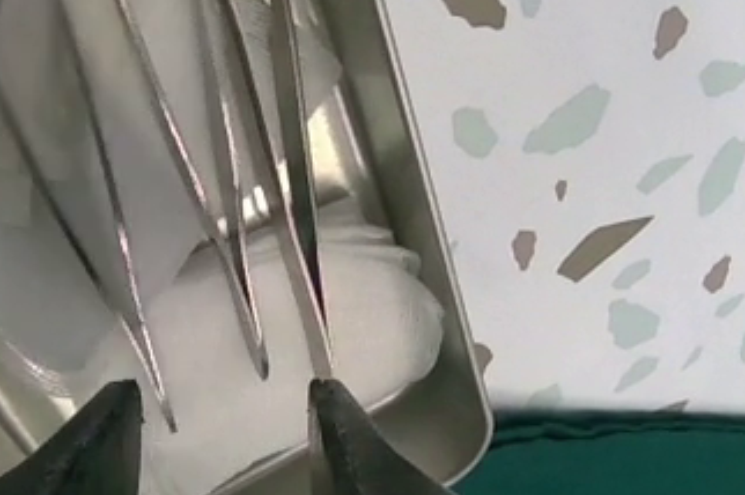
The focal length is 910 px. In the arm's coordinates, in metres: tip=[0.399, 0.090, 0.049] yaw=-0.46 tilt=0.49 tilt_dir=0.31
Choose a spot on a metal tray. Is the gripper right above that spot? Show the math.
Metal tray: pixel (378, 100)
Spot straight below the gripper: (180, 308)
Gap right in the image ≈ 0.039 m
Gap up in the image ≈ 0.036 m
Image right, in the arm's axes = (cos(yaw), sin(yaw)) = (cos(-0.46), sin(-0.46)) = (0.896, -0.444)
Image up, in the arm's axes = (-sin(yaw), cos(yaw)) = (0.444, 0.896)
Move = gap right × image right + gap up × image up = 0.039 × (0.896, -0.444) + 0.036 × (0.444, 0.896) = (0.051, 0.015) m
Goal = tip + move = (0.399, 0.090) + (0.051, 0.015) = (0.450, 0.105) m
Length of the move = √(0.051² + 0.015²) = 0.053 m
Lined up (within 0.02 m)? 0.053 ≥ 0.02, so no
